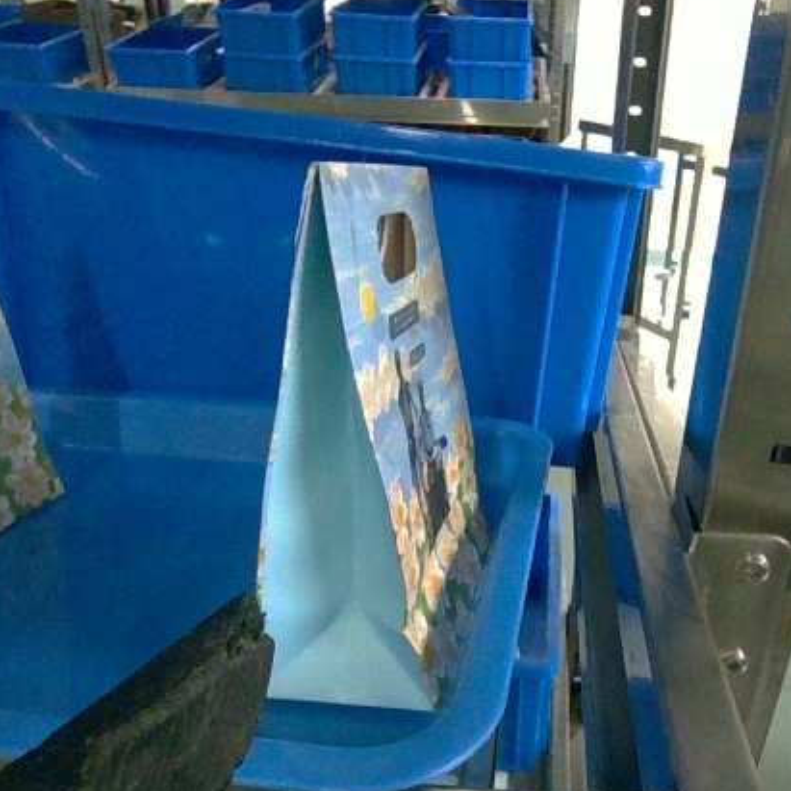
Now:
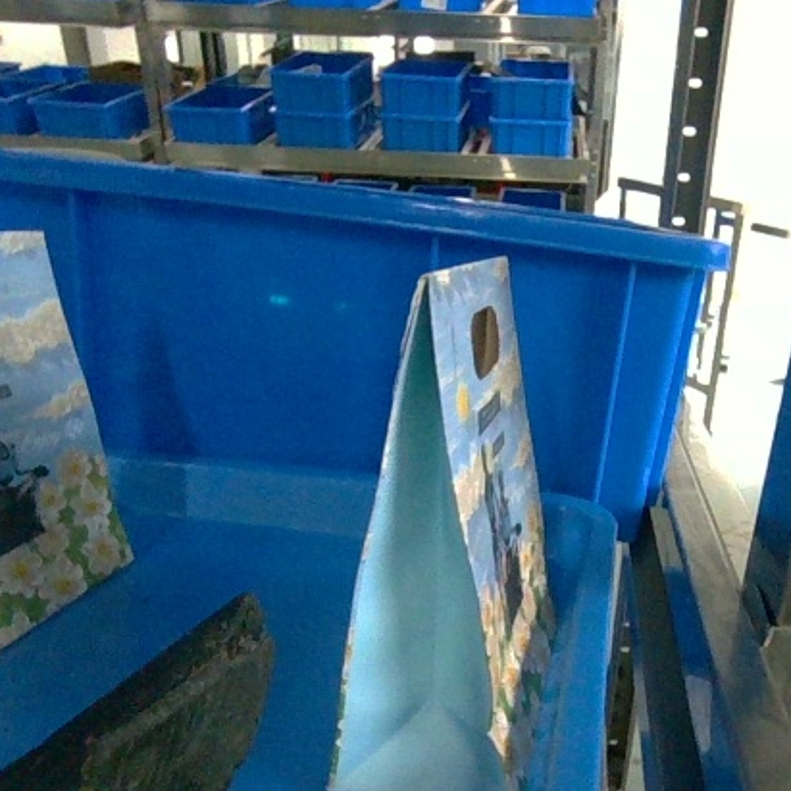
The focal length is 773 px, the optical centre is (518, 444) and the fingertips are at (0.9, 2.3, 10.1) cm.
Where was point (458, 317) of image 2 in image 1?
[360, 213]
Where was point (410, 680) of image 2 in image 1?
[328, 586]
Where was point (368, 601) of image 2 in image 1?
[279, 505]
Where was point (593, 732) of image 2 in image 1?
[509, 626]
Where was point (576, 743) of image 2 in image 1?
[493, 638]
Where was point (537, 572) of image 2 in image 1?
[467, 488]
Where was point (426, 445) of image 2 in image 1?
[328, 342]
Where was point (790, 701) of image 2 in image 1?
[712, 605]
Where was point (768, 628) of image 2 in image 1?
[693, 534]
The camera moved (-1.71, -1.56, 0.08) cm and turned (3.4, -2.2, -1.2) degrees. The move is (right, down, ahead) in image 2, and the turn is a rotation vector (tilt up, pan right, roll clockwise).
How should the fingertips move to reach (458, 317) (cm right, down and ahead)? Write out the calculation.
Match in image 1: (360, 213)
Lens distortion: small
Without the rotation = (360, 213) rotated by (-3.4, 2.2, 1.2) degrees = (397, 261)
Disparity in x = 397 − 458 = -61 px
Pixels from centre = 397 − 518 = -121 px
Depth = (focal length × move right − pixels from centre × move ahead) ÷ disparity = (773 × (-1.71) − (-121) × 0.08) ÷ (-61) = (-1321.83 − (-9.68)) ÷ (-61) = -1312.15 ÷ (-61) = 21.5 cm
Right of the camera = (x − centre x) × depth ÷ focal length = (458 − 518) × 21.5 ÷ 773 = -1.7 cm
Down from the camera = (y − centre y) × depth ÷ focal length = (317 − 444) × 21.5 ÷ 773 = -3.5 cm
From the fingertips = (right, down, depth) − fingertips = (-1.7, -3.5, 21.5) − (0.9, 2.3, 10.1) = (-2.6, -5.8, 11.4) cm
Is that point where the fingertips would close? no
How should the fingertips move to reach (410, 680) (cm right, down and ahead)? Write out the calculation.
Match in image 1: (328, 586)
Lens distortion: small
Without the rotation = (328, 586) rotated by (-3.4, 2.2, 1.2) degrees = (354, 629)
Disparity in x = 354 − 410 = -56 px
Pixels from centre = 354 − 518 = -164 px
Depth = (focal length × move right − pixels from centre × move ahead) ÷ disparity = (773 × (-1.71) − (-164) × 0.08) ÷ (-56) = (-1321.83 − (-13.12)) ÷ (-56) = -1308.71 ÷ (-56) = 23.4 cm
Right of the camera = (x − centre x) × depth ÷ focal length = (410 − 518) × 23.4 ÷ 773 = -3.3 cm
Down from the camera = (y − centre y) × depth ÷ focal length = (680 − 444) × 23.4 ÷ 773 = 7.1 cm
From the fingertips = (right, down, depth) − fingertips = (-3.3, 7.1, 23.4) − (0.9, 2.3, 10.1) = (-4.2, 4.8, 13.3) cm
Is that point where the fingertips would close? no
